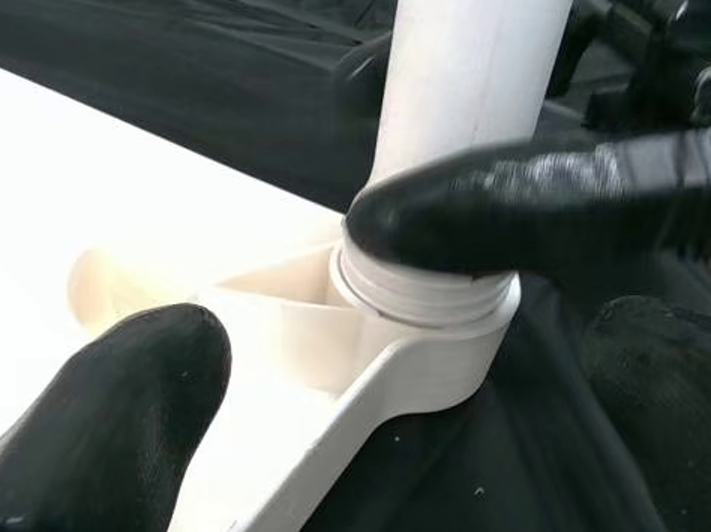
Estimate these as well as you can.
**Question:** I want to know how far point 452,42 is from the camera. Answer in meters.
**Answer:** 0.134 meters

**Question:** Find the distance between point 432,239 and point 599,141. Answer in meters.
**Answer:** 0.039 meters

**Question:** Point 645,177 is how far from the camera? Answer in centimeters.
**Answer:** 12.0 centimeters

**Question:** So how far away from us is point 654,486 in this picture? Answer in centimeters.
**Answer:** 7.9 centimeters

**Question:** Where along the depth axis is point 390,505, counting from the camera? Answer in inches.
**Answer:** 6.6 inches

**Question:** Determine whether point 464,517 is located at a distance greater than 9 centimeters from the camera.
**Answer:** yep

